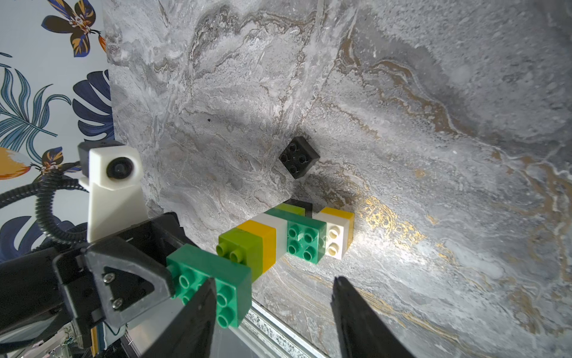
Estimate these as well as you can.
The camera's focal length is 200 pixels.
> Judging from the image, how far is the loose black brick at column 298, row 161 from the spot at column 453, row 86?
About 13.8 centimetres, straight-line.
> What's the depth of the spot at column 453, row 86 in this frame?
Somewhere near 15.5 centimetres.
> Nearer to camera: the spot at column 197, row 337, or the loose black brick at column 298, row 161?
I'd say the spot at column 197, row 337.
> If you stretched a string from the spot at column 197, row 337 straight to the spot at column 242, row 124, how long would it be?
Somewhere around 24.4 centimetres.
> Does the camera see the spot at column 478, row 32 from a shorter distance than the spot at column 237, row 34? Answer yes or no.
Yes
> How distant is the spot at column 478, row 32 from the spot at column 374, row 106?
~7.7 centimetres
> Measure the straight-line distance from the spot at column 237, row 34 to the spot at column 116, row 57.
Looks like 40.4 centimetres.
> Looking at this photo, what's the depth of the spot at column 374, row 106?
The camera is 18.7 centimetres from the spot at column 374, row 106.
